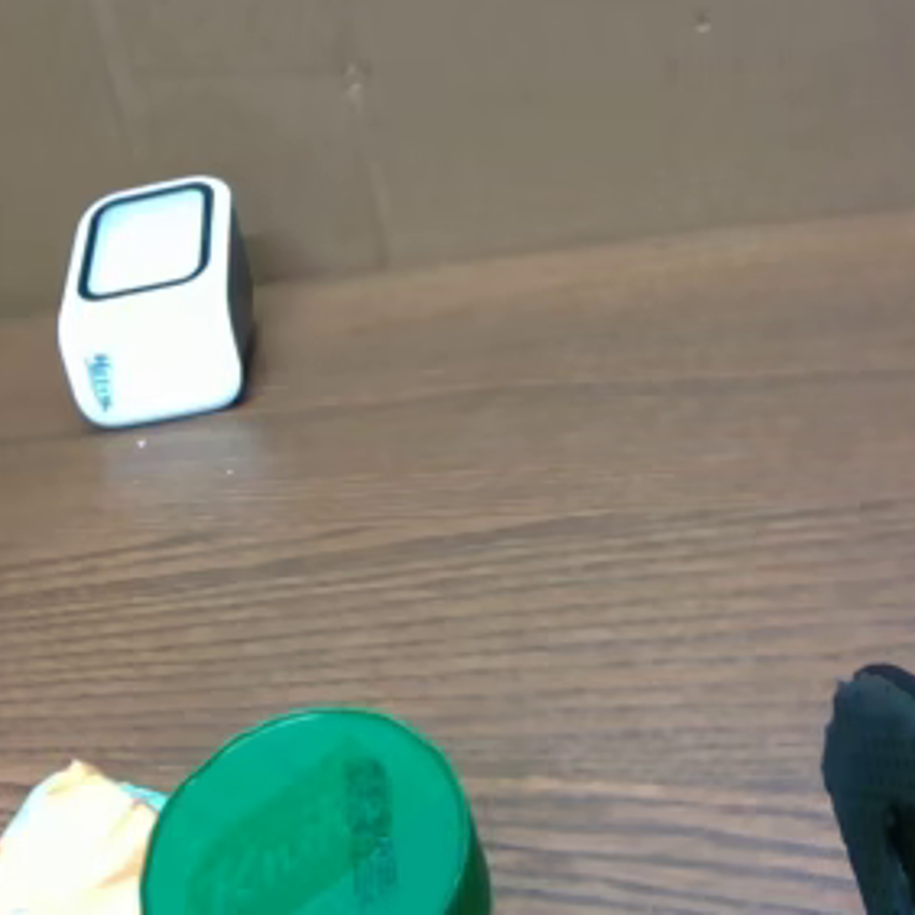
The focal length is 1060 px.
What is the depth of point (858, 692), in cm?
9.0
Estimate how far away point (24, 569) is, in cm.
45.1
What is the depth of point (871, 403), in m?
0.416
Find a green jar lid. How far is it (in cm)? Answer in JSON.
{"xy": [316, 822], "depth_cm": 20.4}
